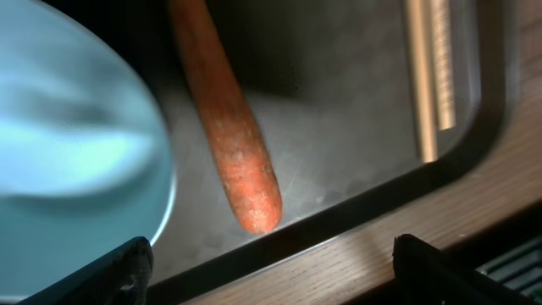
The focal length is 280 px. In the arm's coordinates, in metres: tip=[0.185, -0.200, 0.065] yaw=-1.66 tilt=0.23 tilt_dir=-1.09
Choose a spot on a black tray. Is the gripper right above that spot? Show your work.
Black tray: at (317, 51)
Where the gripper would land: (254, 193)
Error right in the picture ≈ 0.037 m
Error up in the picture ≈ 0.067 m
Picture right, in the arm's axes = (cos(yaw), sin(yaw)) = (cos(-1.66), sin(-1.66)) = (-0.089, -0.996)
Picture up, in the arm's axes = (-sin(yaw), cos(yaw)) = (0.996, -0.089)
Move = error right × picture right + error up × picture up = 0.037 × (-0.089, -0.996) + 0.067 × (0.996, -0.089) = (0.063, -0.043) m
New position = tip + move = (0.185, -0.200) + (0.063, -0.043) = (0.248, -0.243) m
Length of the move = √(0.063² + (-0.043)²) = 0.076 m
Lined up (within 0.02 m)? 0.076 ≥ 0.02, so no
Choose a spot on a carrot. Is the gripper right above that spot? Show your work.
Carrot: at (238, 147)
Where the gripper would land: (254, 193)
Error right in the picture ≈ -0.007 m
Error up in the picture ≈ 0.023 m
Picture right, in the arm's axes = (cos(yaw), sin(yaw)) = (cos(-1.66), sin(-1.66)) = (-0.089, -0.996)
Picture up, in the arm's axes = (-sin(yaw), cos(yaw)) = (0.996, -0.089)
Move = error right × picture right + error up × picture up = -0.007 × (-0.089, -0.996) + 0.023 × (0.996, -0.089) = (0.024, 0.005) m
New position = tip + move = (0.185, -0.200) + (0.024, 0.005) = (0.209, -0.195) m
Length of the move = √(0.024² + 0.005²) = 0.025 m
Lined up (within 0.02 m)? 0.025 ≥ 0.02, so no
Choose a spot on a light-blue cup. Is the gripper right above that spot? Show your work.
Light-blue cup: at (61, 230)
Where the gripper would land: (254, 193)
Error right in the picture ≈ -0.100 m
Error up in the picture ≈ -0.024 m
Picture right, in the arm's axes = (cos(yaw), sin(yaw)) = (cos(-1.66), sin(-1.66)) = (-0.089, -0.996)
Picture up, in the arm's axes = (-sin(yaw), cos(yaw)) = (0.996, -0.089)
Move = error right × picture right + error up × picture up = -0.100 × (-0.089, -0.996) + (-0.024) × (0.996, -0.089) = (-0.015, 0.102) m
New position = tip + move = (0.185, -0.200) + (-0.015, 0.102) = (0.170, -0.098) m
Length of the move = √((-0.015)² + 0.102²) = 0.103 m
Lined up (within 0.02 m)? 0.103 ≥ 0.02, so no
